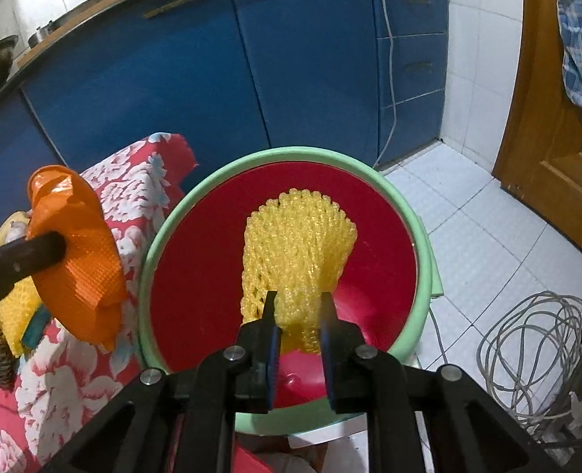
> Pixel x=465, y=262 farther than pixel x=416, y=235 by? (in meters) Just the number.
0.518
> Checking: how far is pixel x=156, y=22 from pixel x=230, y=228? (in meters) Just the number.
0.439
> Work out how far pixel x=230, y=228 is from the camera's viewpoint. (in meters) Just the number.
0.314
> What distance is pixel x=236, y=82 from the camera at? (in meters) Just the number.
0.529
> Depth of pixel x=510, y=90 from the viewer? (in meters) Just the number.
0.613
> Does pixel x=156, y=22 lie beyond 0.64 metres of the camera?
no
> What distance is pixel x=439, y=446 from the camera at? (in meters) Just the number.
0.046
